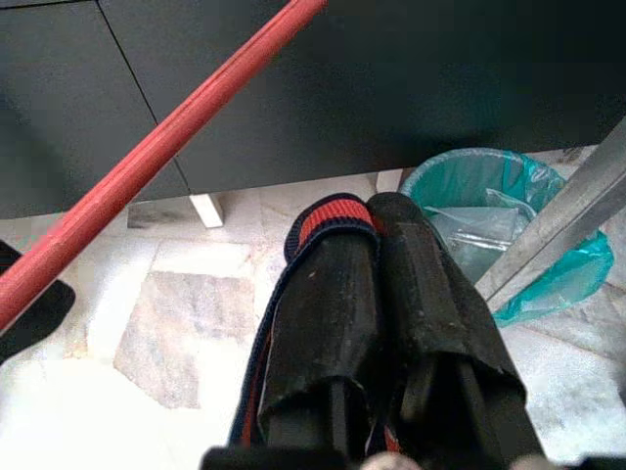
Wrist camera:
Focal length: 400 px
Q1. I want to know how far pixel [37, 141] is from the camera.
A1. approximately 50.7 cm

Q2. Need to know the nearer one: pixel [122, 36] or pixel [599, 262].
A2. pixel [122, 36]

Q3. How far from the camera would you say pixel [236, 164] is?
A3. approximately 59.5 cm

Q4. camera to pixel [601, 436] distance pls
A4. approximately 67.2 cm

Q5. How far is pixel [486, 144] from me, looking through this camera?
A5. approximately 61.5 cm

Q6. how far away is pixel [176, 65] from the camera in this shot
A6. approximately 44.3 cm

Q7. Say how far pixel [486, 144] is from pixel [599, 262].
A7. approximately 23.2 cm

